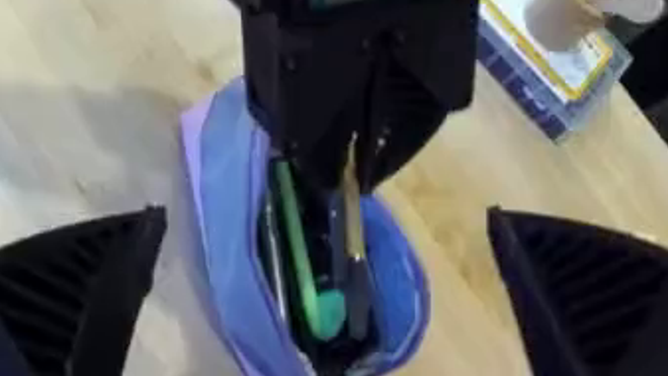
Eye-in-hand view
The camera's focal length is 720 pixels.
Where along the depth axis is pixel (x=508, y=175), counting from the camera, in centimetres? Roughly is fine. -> Its depth is about 63 centimetres.
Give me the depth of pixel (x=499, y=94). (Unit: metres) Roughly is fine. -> Approximately 0.66 metres.
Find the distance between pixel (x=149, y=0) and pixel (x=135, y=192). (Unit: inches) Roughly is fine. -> Somewhere around 6 inches.
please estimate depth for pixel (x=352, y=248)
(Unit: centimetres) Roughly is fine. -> I'd estimate 32 centimetres.
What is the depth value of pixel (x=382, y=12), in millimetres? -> 253 millimetres, roughly.
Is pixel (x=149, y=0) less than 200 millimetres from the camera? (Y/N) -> N
